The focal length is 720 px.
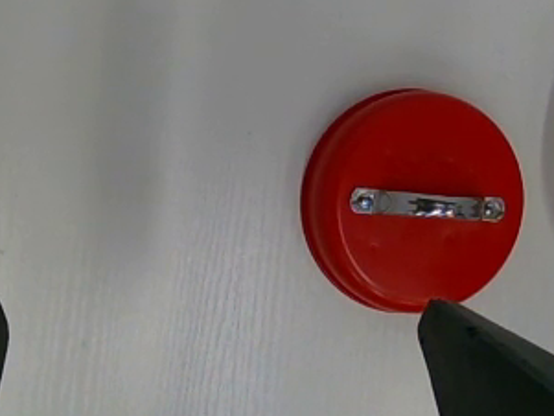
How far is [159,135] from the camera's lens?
0.329 m

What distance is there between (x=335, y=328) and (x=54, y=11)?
200mm

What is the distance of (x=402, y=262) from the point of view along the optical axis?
34.1cm

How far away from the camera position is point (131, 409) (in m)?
0.334

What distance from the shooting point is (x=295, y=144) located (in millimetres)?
346

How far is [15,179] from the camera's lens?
315 mm

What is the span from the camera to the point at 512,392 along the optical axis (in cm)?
10.8

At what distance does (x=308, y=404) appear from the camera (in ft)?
1.169

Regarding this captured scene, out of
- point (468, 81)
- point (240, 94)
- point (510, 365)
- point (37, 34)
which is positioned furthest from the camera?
point (468, 81)

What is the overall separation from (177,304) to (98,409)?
6.2 cm

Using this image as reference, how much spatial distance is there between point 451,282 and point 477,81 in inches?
4.01

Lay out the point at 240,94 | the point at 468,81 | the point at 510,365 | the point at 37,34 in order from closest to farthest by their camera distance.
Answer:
the point at 510,365 → the point at 37,34 → the point at 240,94 → the point at 468,81

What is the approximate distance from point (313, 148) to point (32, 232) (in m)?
0.138

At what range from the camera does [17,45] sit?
12.26 inches

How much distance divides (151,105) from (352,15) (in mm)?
106

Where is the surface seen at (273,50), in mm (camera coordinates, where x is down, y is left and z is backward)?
(-74, 2, -340)

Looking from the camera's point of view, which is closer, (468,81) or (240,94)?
(240,94)

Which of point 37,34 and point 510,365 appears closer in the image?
point 510,365

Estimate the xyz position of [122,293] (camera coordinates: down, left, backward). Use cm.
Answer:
(4.0, 7.2, -33.0)

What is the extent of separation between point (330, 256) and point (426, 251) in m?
0.045

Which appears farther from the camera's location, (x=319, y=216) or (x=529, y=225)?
(x=529, y=225)

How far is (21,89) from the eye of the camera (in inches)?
12.32

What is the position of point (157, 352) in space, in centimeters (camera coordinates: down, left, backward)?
(6.9, 5.7, -33.6)
